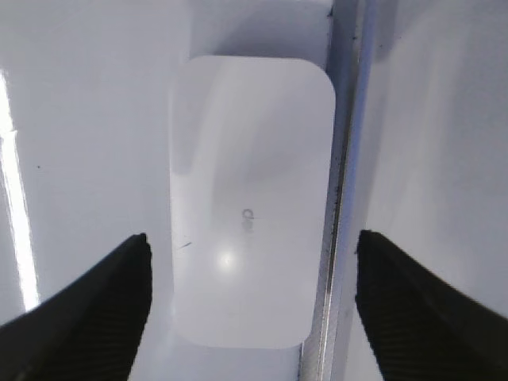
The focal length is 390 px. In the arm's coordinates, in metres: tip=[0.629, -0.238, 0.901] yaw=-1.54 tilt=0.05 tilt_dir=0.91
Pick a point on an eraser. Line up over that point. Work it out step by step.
Eraser: at (250, 159)
Spot straight below the gripper: (254, 202)
Error right in the image ≈ -0.001 m
Error up in the image ≈ 0.018 m
Image right, in the arm's axes = (cos(yaw), sin(yaw)) = (cos(-1.54), sin(-1.54)) = (0.031, -1.000)
Image up, in the arm's axes = (-sin(yaw), cos(yaw)) = (1.000, 0.031)
Move = error right × image right + error up × image up = -0.001 × (0.031, -1.000) + 0.018 × (1.000, 0.031) = (0.018, 0.002) m
Goal = tip + move = (0.629, -0.238) + (0.018, 0.002) = (0.647, -0.236) m
Distance to move = √(0.018² + 0.002²) = 0.018 m
Lined up before moving (within 0.02 m)? 0.018 < 0.02, so yes
